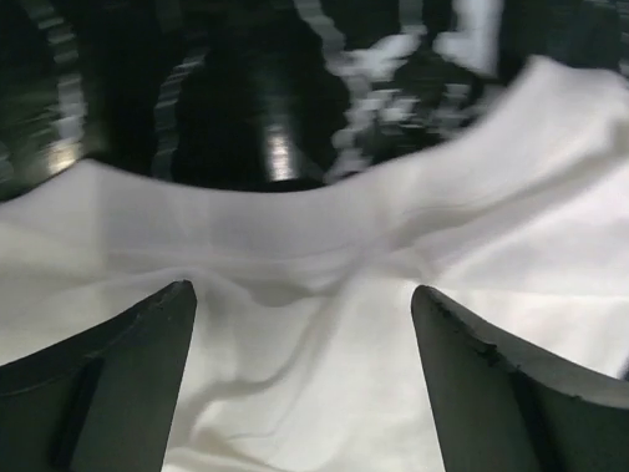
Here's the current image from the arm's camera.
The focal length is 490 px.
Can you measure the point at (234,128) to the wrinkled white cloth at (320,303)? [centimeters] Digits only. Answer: 6.2
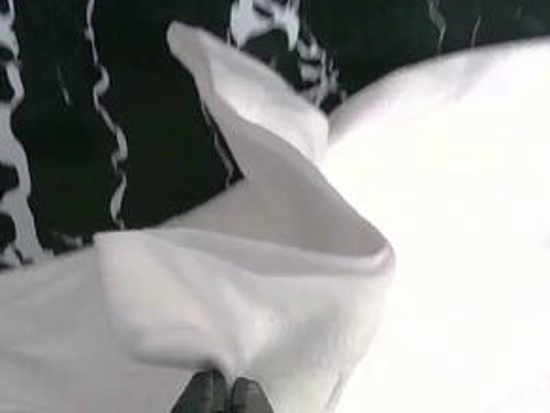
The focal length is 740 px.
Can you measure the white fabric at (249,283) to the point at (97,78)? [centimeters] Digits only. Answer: 13.2
